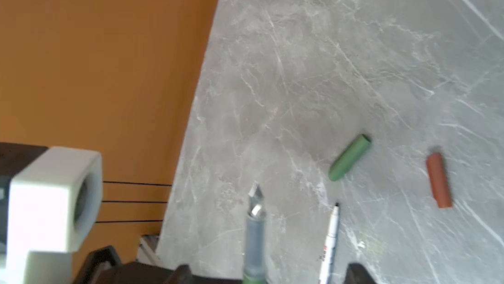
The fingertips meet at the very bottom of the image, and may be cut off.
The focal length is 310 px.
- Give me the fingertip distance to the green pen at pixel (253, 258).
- 4.8cm
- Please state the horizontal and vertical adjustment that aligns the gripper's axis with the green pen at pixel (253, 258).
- left by 0.6cm, then down by 3.4cm
